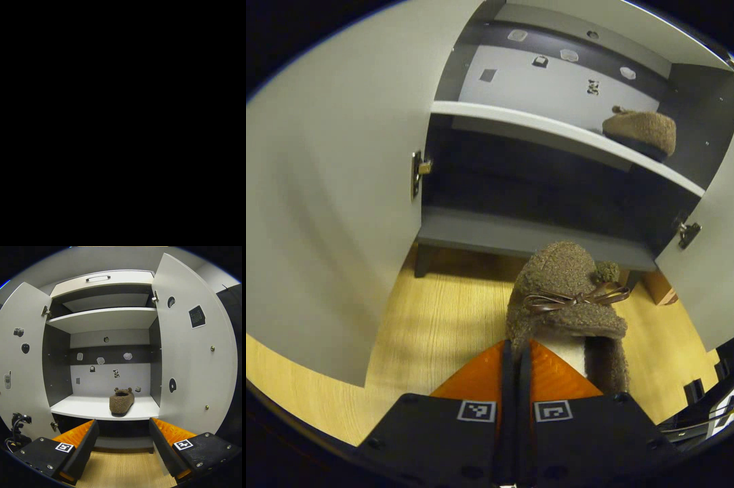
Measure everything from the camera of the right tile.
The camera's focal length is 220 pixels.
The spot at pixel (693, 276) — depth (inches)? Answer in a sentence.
The spot at pixel (693, 276) has a depth from the camera of 9.7in.
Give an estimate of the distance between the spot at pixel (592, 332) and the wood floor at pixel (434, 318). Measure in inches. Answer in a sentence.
A straight line from the spot at pixel (592, 332) to the wood floor at pixel (434, 318) would be 11.2in long.
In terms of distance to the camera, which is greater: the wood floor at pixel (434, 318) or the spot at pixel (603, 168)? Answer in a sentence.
Between the spot at pixel (603, 168) and the wood floor at pixel (434, 318), the one that lies farther from the camera is the spot at pixel (603, 168).
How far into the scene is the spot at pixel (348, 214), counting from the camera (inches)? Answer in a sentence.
From the lens, the spot at pixel (348, 214) is about 4.9in away.
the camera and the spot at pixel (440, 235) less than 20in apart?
Yes.
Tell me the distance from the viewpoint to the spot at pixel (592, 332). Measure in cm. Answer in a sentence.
Relative to the camera, the spot at pixel (592, 332) sits at a depth of 11.6cm.
